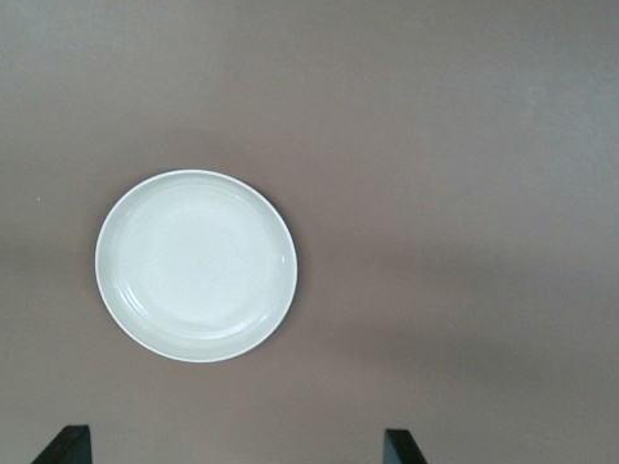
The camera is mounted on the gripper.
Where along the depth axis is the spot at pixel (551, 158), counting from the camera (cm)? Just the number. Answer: 50.2
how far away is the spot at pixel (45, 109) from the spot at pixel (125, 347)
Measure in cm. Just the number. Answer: 25.7
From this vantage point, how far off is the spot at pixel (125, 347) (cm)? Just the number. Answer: 52.5
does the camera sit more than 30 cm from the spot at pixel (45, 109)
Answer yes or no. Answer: yes
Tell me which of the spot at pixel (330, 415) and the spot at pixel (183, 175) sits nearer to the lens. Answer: spot at pixel (183, 175)
